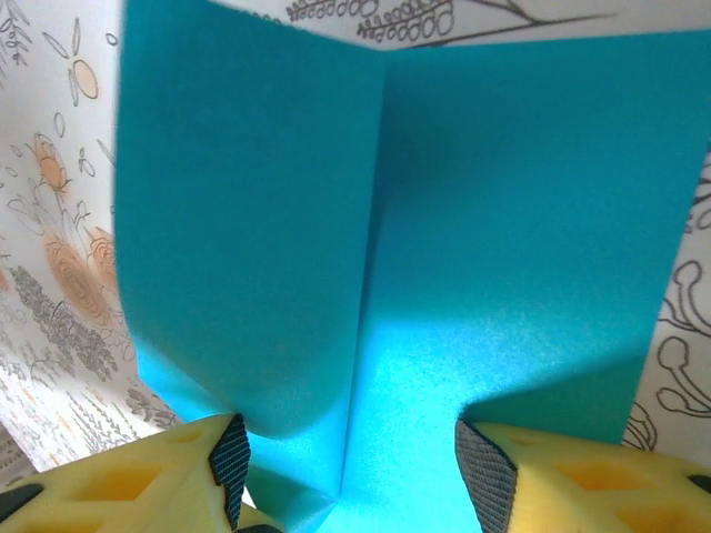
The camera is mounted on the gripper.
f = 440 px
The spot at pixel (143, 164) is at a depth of 3.7 inches.
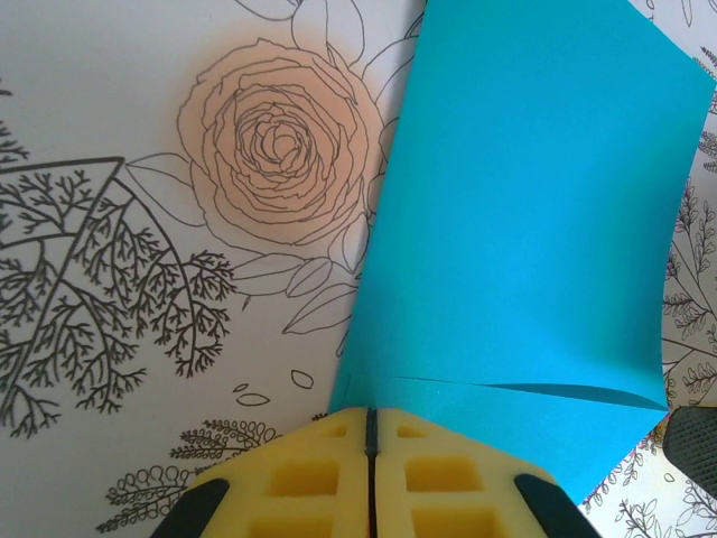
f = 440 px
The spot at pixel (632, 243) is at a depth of 4.9 inches.
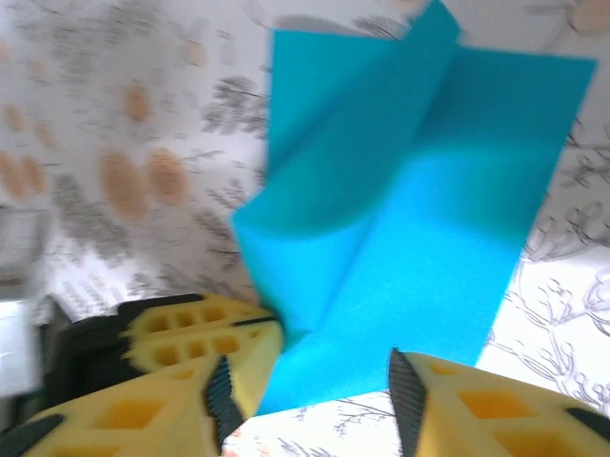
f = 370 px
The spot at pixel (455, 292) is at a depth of 5.0 inches.
